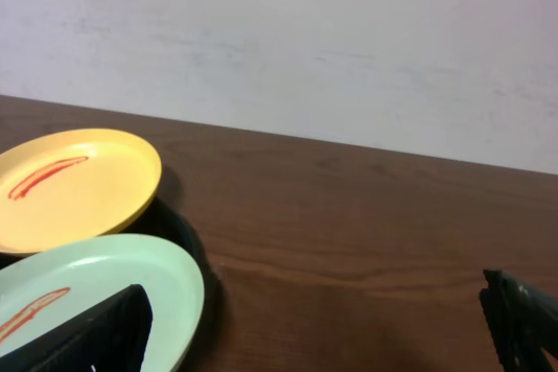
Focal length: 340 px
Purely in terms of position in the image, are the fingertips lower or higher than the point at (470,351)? Higher.
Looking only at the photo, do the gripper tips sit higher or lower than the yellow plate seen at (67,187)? Lower.
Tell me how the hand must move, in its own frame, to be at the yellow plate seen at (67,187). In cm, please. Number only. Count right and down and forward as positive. -26.0, 8.4, 25.3
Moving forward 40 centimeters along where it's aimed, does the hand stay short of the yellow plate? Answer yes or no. No.
